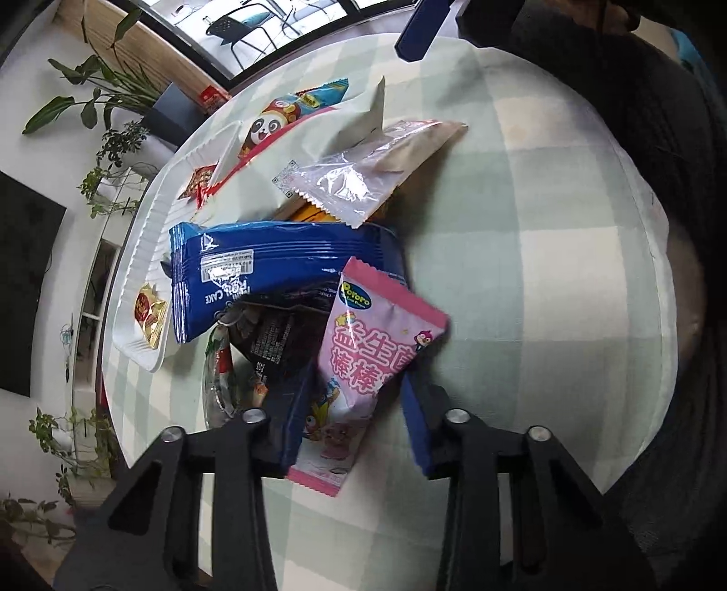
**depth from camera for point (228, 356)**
13.1 cm

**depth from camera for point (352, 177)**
11.3 cm

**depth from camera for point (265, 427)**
7.1 cm

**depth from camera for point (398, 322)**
9.9 cm

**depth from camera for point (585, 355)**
8.4 cm

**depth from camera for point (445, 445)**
6.6 cm

